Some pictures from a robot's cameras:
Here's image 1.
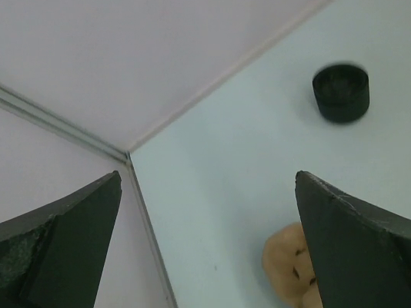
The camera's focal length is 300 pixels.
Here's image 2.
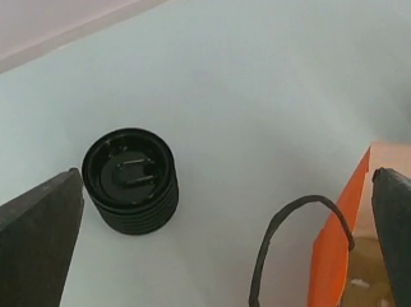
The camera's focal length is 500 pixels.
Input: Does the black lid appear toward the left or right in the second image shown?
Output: Left
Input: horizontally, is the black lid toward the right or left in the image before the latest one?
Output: Right
